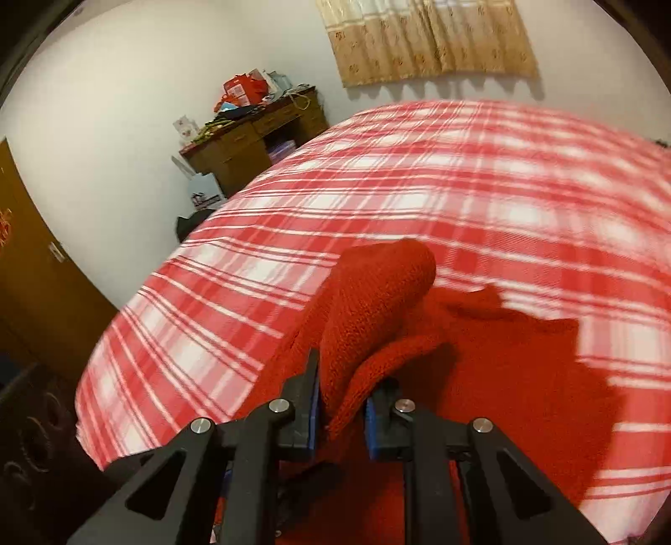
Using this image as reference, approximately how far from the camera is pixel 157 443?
214mm

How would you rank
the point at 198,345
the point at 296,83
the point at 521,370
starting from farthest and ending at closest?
the point at 296,83
the point at 198,345
the point at 521,370

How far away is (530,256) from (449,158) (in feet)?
0.96

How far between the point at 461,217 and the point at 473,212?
0.02 m

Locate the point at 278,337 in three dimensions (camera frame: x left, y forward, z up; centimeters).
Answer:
(6.5, 27.3, -5.3)

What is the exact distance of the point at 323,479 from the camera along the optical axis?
0.281ft

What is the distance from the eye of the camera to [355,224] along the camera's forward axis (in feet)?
1.19

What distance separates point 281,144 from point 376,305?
2176mm

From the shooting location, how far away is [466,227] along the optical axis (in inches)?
11.16

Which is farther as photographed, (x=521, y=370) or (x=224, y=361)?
(x=224, y=361)

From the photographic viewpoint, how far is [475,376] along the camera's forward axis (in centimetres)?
17.0

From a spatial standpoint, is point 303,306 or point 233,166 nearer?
point 303,306

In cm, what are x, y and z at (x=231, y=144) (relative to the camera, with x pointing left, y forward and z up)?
(70.6, 141.1, 96.1)

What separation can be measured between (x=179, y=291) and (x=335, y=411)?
1.419 feet

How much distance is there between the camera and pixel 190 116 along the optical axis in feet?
4.94

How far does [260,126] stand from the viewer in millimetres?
1542

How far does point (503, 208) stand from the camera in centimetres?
28.4

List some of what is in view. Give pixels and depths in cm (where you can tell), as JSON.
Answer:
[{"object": "brown door", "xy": [38, 268]}, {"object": "bed", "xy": [461, 189], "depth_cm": 33.8}, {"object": "red garment", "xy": [378, 302], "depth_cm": 10.4}, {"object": "wooden desk", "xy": [256, 138], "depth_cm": 153.9}]
